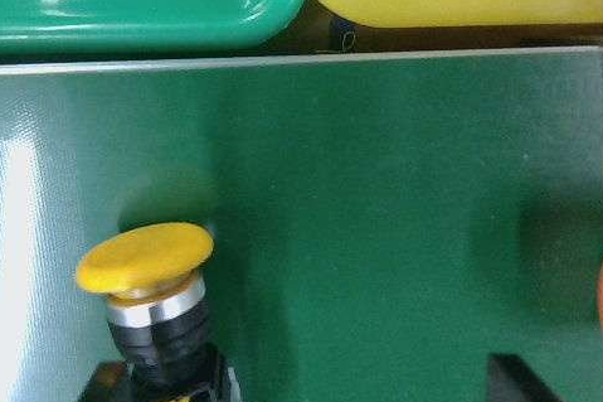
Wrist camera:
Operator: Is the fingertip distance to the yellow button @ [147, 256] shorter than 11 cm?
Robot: yes
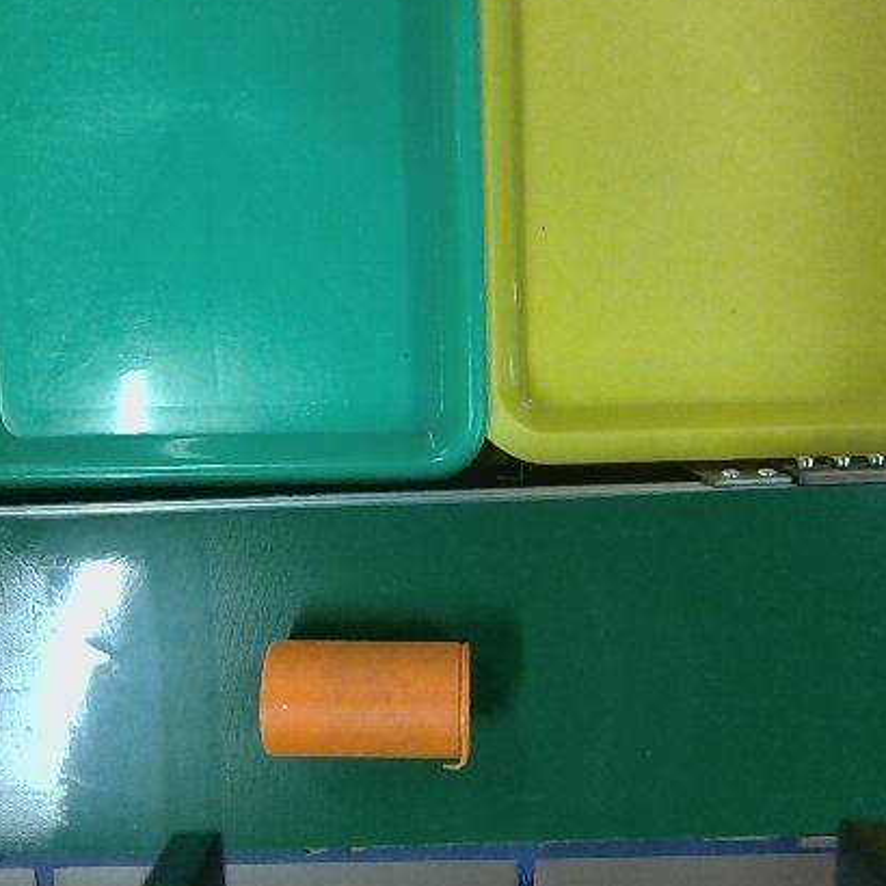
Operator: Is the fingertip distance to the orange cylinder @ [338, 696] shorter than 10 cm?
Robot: no
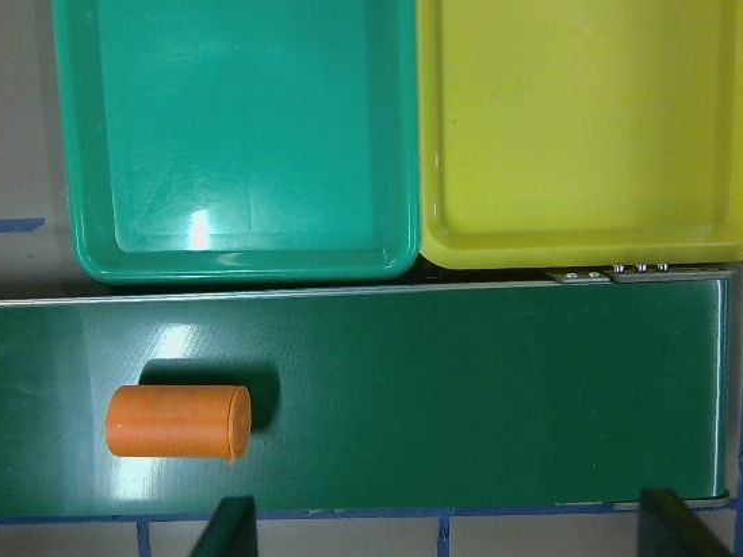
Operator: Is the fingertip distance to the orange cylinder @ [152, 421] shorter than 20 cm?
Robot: no
